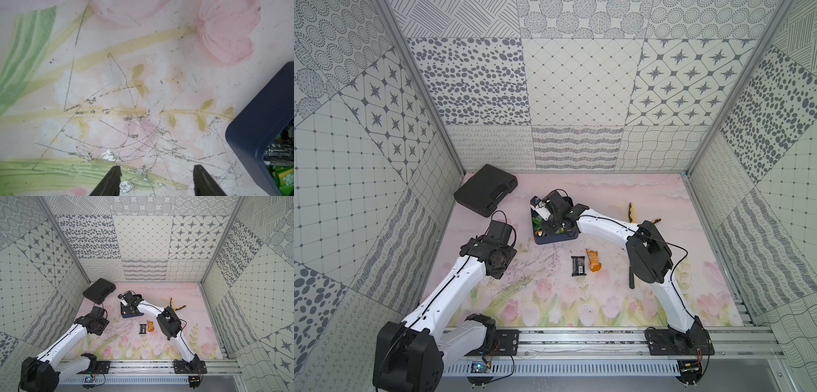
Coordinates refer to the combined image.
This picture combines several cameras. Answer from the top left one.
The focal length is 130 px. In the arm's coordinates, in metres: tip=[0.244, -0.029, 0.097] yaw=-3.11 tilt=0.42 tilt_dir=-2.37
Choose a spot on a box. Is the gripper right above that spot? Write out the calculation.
Box: pixel (269, 112)
Where the gripper would land: (138, 129)
Error right in the picture ~ 0.185 m
Error up in the picture ~ 0.015 m
Picture right, in the arm's axes = (cos(yaw), sin(yaw)) = (cos(-3.11), sin(-3.11)) = (-1.000, -0.032)
Picture up, in the arm's axes = (-sin(yaw), cos(yaw)) = (0.032, -1.000)
Move = error right * picture right + error up * picture up = 0.185 * (-1.000, -0.032) + 0.015 * (0.032, -1.000) = (-0.185, -0.021) m
Goal = tip + move = (0.244, -0.029) + (-0.185, -0.021) = (0.059, -0.050) m
Distance to move = sqrt((-0.185)**2 + (-0.021)**2) = 0.186 m
Lined up (within 0.02 m)? 0.186 >= 0.02, so no
